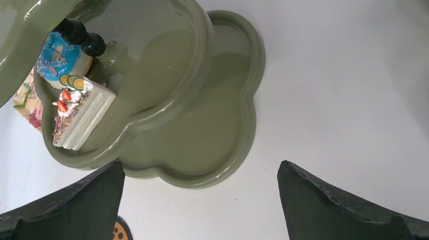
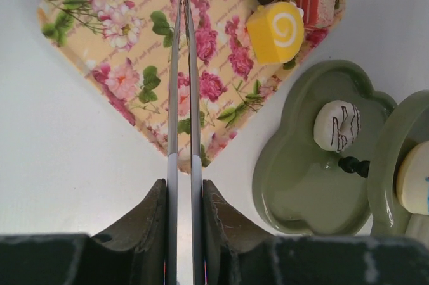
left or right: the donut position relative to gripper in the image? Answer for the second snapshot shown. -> Right.
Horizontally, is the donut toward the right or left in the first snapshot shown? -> Left.
